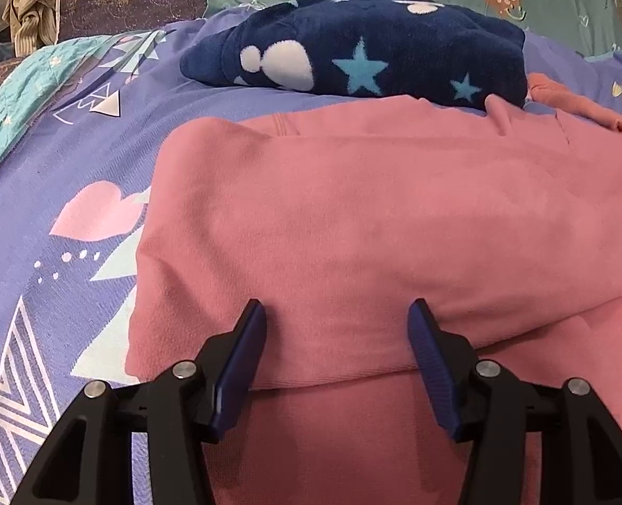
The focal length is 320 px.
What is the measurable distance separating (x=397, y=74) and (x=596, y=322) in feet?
0.78

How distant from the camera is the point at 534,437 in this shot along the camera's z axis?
7.8 cm

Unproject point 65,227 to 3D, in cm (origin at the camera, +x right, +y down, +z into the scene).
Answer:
(-15.3, -1.1, 15.8)

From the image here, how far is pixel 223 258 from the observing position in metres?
0.13

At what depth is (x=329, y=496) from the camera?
0.255ft

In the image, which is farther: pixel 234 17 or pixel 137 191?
pixel 234 17

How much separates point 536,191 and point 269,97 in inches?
8.70

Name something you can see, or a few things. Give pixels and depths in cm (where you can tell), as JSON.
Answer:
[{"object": "navy star blanket", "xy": [369, 52], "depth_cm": 24.0}, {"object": "pink garment", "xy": [395, 220], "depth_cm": 14.1}, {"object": "purple bedspread", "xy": [27, 252]}]

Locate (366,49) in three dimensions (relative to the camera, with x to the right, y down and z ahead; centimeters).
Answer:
(4.6, -17.7, 24.0)

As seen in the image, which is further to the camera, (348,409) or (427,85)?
(427,85)

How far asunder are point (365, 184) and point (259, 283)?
0.240 ft

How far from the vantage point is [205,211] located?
0.14m

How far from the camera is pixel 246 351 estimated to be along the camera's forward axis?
0.304ft

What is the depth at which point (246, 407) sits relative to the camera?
0.317ft

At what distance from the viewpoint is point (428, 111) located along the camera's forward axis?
0.20m

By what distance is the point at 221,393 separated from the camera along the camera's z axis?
0.07m

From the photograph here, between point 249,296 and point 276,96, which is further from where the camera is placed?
point 276,96

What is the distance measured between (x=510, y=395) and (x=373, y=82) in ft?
0.88
